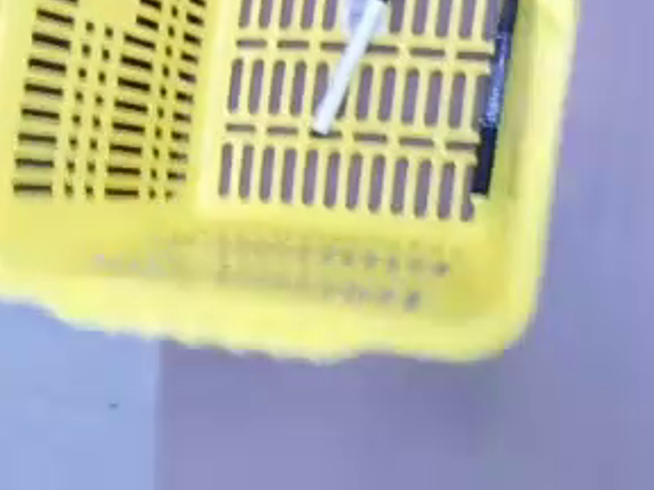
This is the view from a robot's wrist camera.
### I want to know how far the spot at pixel (78,191) is from the camera.
(a) 16.3 in
(b) 24.4 in
a

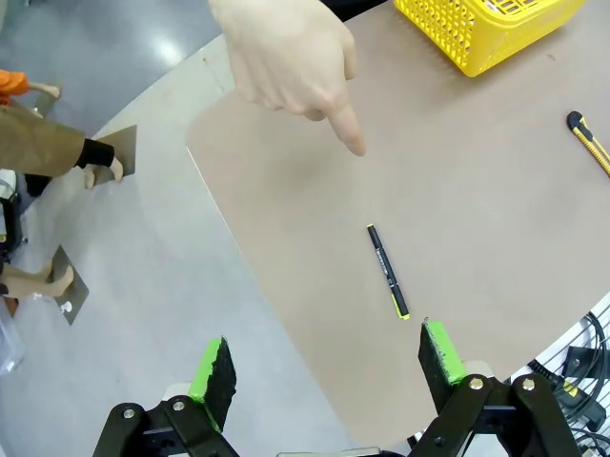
### I want to know how far the spot at pixel (342,223) is from the camera.
(a) 32.6 in
(b) 18.4 in
(c) 58.0 in
b

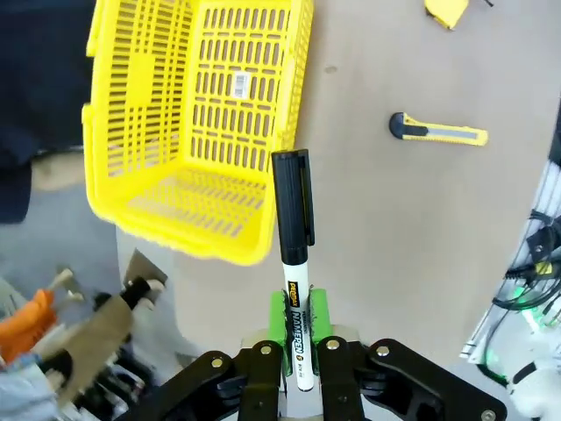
### I want to know how far the spot at pixel (45,303) is from the camera.
(a) 24.3 in
(b) 77.1 in
(c) 43.3 in
b

